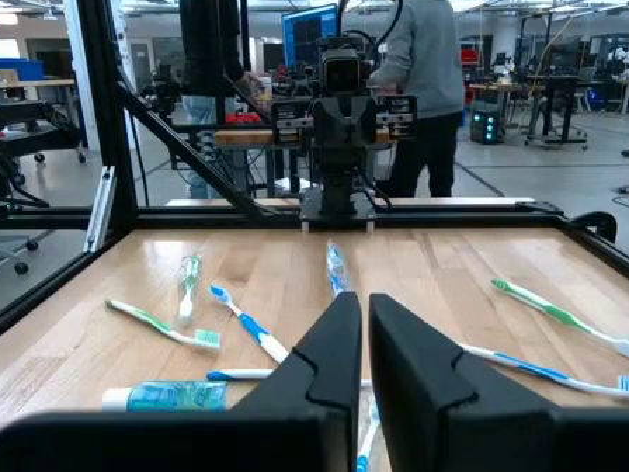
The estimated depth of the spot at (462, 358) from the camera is 0.072 m.
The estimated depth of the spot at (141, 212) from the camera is 0.797 m.
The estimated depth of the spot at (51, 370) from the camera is 0.406 m.
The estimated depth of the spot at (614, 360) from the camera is 0.401 m.
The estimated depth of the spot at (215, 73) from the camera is 2.036 m.
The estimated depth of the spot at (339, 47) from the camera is 0.646 m.
